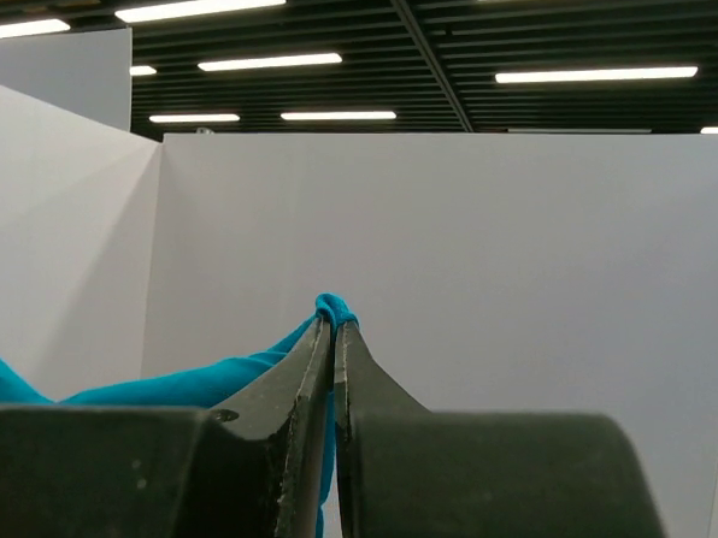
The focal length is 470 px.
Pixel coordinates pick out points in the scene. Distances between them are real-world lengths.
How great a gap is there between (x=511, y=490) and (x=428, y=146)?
0.934 m

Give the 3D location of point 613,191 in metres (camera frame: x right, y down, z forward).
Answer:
(0.432, -0.131, 0.800)

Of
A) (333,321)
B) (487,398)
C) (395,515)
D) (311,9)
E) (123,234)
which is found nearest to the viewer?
(395,515)

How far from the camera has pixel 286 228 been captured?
3.418ft

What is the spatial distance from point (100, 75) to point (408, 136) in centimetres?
89.8

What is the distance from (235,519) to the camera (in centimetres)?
4.1

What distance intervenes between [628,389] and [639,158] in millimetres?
387

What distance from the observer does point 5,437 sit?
1.29 inches

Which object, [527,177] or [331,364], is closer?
[331,364]

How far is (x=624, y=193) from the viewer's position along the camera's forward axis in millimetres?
794

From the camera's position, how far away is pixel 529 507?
0.100ft

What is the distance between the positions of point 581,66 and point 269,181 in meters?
2.020

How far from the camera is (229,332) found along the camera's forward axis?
3.586 ft

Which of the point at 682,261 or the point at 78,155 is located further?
the point at 78,155

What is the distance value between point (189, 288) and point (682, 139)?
1037 millimetres

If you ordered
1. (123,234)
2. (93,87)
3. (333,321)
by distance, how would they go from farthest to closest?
1. (93,87)
2. (123,234)
3. (333,321)

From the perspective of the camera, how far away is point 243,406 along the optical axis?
81 millimetres

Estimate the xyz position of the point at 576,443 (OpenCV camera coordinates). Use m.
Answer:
(0.016, 0.013, 0.034)

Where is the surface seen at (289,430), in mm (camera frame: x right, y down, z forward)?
(-10, 24, 69)

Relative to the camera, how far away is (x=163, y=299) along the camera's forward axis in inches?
45.83

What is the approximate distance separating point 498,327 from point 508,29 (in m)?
1.865

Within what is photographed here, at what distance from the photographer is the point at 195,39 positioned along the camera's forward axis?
8.752 ft

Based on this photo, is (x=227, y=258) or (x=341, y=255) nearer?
(x=341, y=255)
